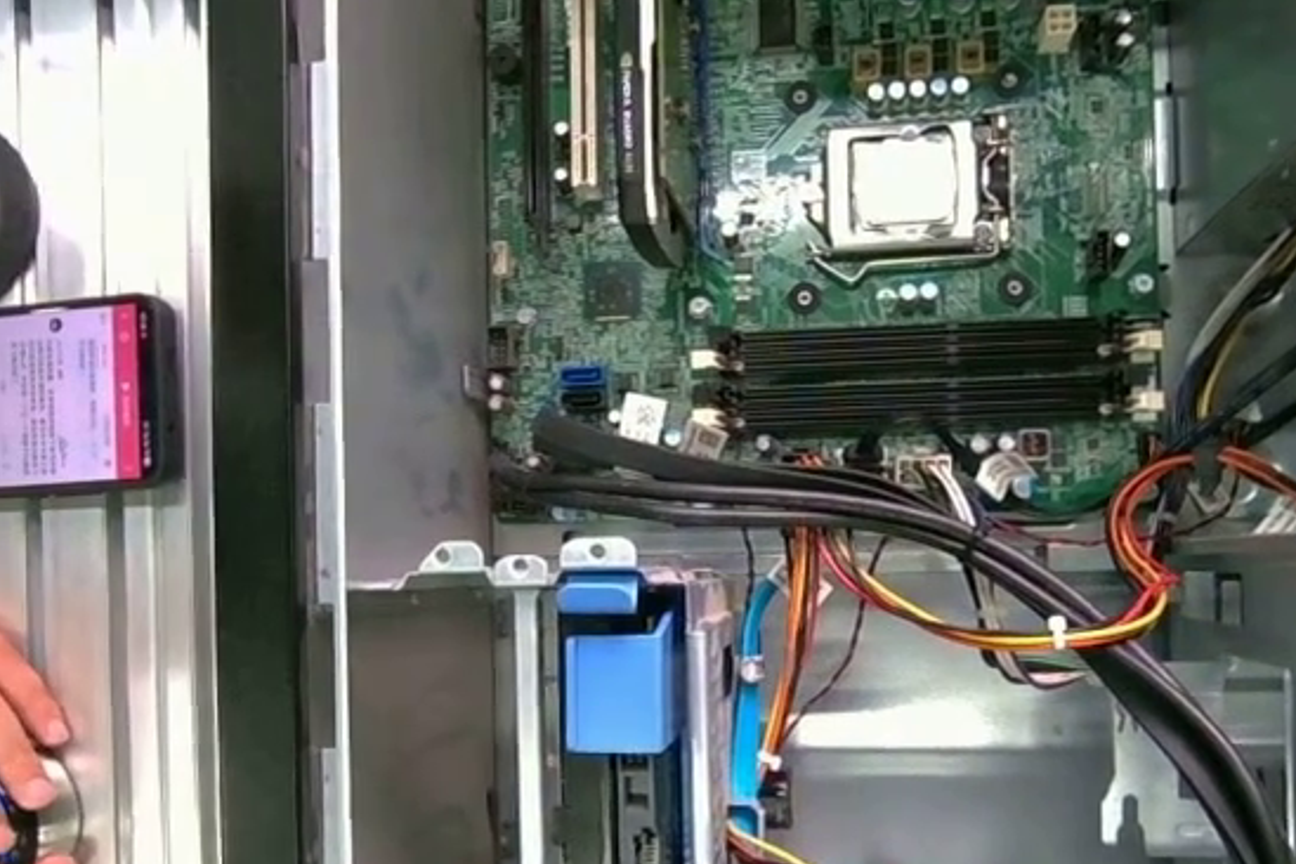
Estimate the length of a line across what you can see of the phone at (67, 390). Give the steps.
Physical size ≈ 8.1 cm
Endpoints: (63, 300), (72, 491)
Apparent size = sqrt((72 - 63)^2 + (491 - 300)^2) = 191 px
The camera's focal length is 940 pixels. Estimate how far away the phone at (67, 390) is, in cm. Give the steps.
Distance = focal length * physical size / apparent size = 940 * 8.1 / 191 = 39.9 cm
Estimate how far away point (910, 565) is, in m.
0.35
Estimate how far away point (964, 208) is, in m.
0.33
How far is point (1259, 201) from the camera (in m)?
0.29
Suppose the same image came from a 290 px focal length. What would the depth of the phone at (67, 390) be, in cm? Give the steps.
Distance = focal length * physical size / apparent size = 290 * 8.1 / 191 = 12.3 cm
